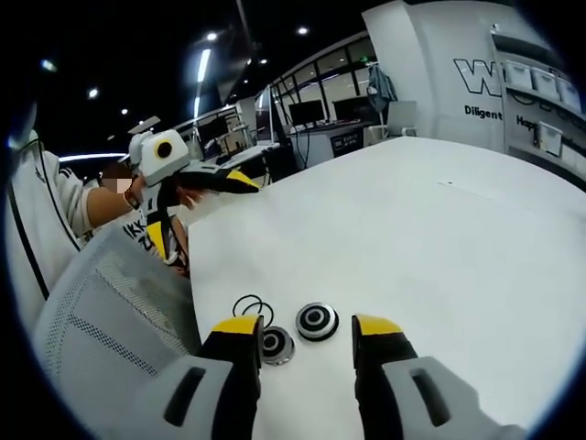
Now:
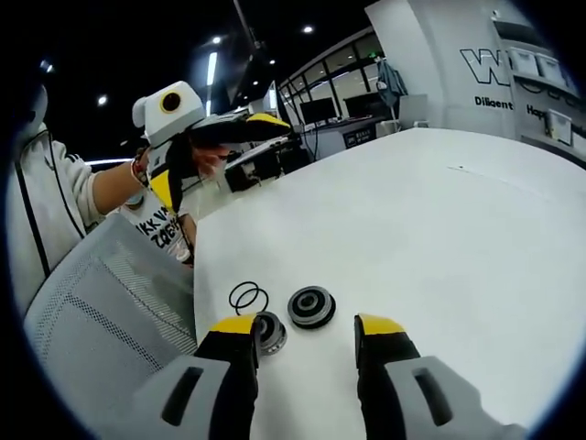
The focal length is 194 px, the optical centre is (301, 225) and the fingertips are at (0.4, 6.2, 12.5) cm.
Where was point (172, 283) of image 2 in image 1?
[170, 294]
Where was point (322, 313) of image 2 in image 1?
[328, 328]
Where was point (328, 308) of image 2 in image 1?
[333, 322]
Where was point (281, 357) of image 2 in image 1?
[289, 368]
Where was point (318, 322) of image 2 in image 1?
[324, 335]
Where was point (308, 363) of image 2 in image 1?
[316, 372]
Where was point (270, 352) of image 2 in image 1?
[280, 363]
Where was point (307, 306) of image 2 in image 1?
[314, 321]
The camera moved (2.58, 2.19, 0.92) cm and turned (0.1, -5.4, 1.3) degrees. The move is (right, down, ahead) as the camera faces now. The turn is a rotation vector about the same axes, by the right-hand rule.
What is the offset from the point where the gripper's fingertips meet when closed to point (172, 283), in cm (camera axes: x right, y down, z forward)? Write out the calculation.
Same point in image 1: (170, 294)
Lens distortion: too large to triangulate
Depth ≈ 26.1 cm
Right of the camera ≈ -21.4 cm
Down from the camera ≈ 9.7 cm
Offset = (right, down, depth) - fingertips = (-21.4, 9.7, 26.1) - (0.4, 6.2, 12.5) = (-21.8, 3.5, 13.6) cm
Would the fingertips close on that exact spot? no
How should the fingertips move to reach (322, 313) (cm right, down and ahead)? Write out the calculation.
Same point in image 1: (328, 328)
Lens distortion: too large to triangulate
Depth ≈ 15.6 cm
Right of the camera ≈ 1.9 cm
Down from the camera ≈ 7.7 cm
Offset = (right, down, depth) - fingertips = (1.9, 7.7, 15.6) - (0.4, 6.2, 12.5) = (1.5, 1.5, 3.1) cm
Would the fingertips close on that exact spot? no
